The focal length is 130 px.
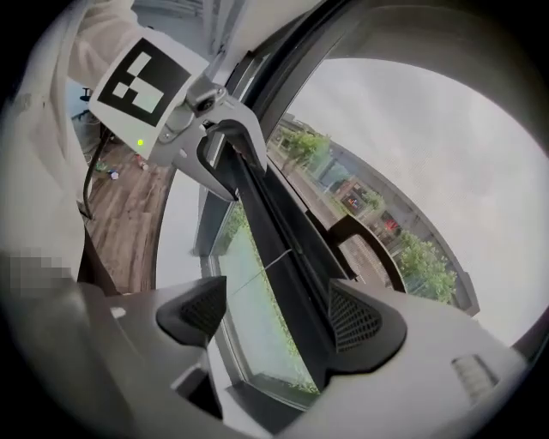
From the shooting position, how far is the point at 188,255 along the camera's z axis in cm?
85.7

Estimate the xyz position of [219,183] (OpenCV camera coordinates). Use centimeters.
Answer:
(-6.7, -3.9, 14.5)

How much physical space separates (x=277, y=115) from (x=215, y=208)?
495 millimetres

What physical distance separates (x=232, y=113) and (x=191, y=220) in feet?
4.028

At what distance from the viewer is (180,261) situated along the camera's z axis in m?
0.801

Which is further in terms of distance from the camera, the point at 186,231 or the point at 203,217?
the point at 186,231

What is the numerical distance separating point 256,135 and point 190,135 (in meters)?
0.076

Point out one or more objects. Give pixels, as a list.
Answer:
- bar (295, 266)

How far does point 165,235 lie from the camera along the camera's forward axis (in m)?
0.883

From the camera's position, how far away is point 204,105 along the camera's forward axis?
8.9 centimetres

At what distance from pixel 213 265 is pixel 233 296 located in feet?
1.006

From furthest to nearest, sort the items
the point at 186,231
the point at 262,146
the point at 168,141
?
the point at 186,231, the point at 262,146, the point at 168,141

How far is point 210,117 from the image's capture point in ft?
0.343

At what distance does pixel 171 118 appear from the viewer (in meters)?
0.084

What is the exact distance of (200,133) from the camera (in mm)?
108

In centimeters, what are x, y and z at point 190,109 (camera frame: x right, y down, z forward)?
(-7.9, -10.0, 8.7)

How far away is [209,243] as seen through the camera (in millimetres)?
798
